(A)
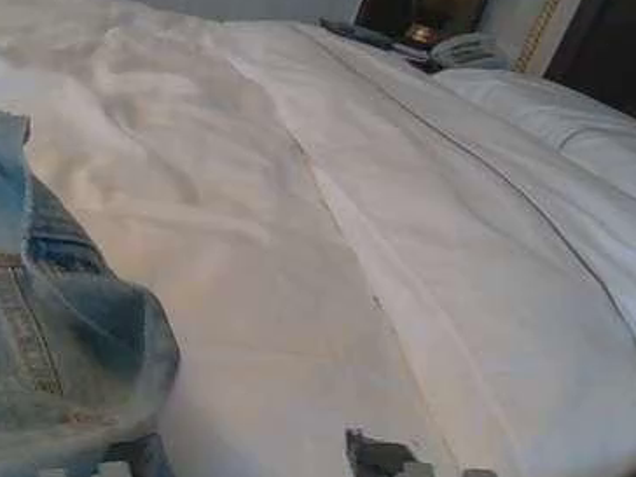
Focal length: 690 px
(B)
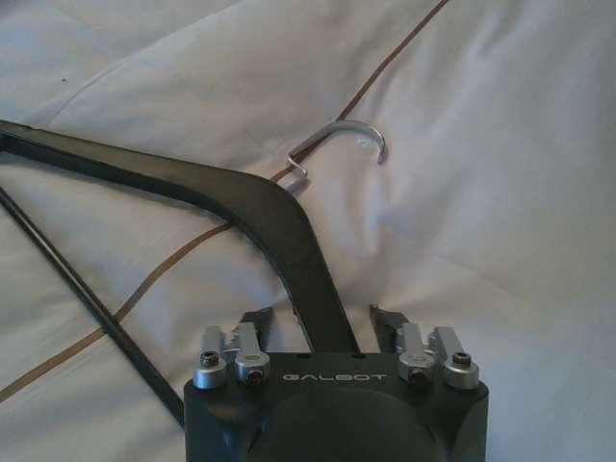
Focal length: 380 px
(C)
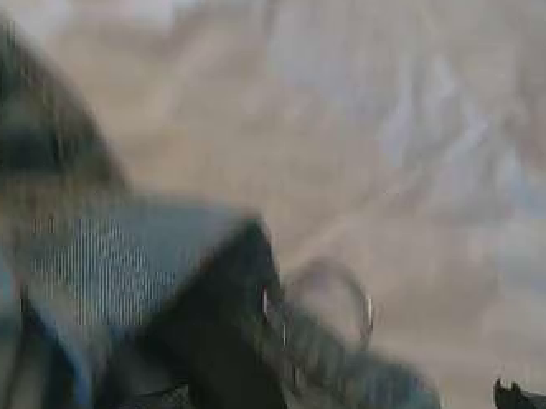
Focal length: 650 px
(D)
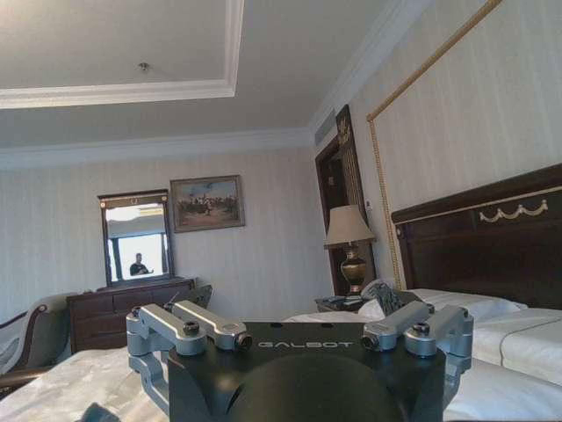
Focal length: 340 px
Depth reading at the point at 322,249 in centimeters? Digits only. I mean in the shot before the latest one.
41.0
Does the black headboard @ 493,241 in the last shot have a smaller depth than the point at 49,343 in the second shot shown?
No
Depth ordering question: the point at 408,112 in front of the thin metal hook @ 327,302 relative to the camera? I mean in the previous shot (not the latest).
No
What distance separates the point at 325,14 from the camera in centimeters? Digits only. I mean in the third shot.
54.5
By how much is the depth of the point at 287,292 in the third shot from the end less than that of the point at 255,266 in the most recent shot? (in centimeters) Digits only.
368.4
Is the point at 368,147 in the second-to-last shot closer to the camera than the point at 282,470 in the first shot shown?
No
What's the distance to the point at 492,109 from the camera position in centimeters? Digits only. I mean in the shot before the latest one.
60.2
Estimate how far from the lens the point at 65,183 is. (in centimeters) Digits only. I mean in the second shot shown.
26.9
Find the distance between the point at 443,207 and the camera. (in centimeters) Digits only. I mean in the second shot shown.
24.8
